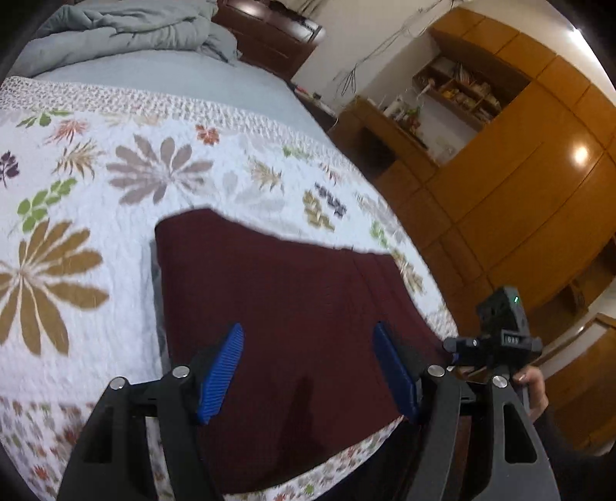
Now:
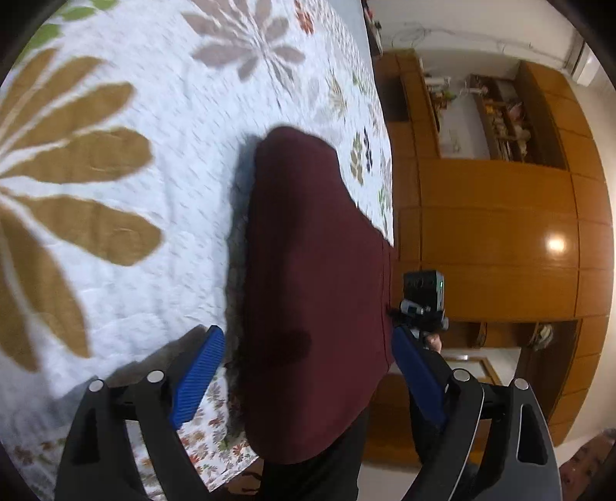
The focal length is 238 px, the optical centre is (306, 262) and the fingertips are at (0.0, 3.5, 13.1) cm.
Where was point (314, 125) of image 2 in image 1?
[236, 205]
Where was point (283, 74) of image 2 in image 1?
[193, 184]
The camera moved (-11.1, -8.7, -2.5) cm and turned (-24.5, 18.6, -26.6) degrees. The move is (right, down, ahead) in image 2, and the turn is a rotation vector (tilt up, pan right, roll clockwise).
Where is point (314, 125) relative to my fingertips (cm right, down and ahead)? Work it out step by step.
In image 1: (236, 205)
Lens distortion: too large to triangulate
Estimated depth ≈ 22.6 cm
Right of the camera ≈ 0.9 cm
Down from the camera ≈ -14.9 cm
From the fingertips = (right, down, depth) − fingertips = (0.9, -14.9, 22.6) − (0.0, 3.5, 13.1) = (0.9, -18.4, 9.5) cm
Between the fingers? no
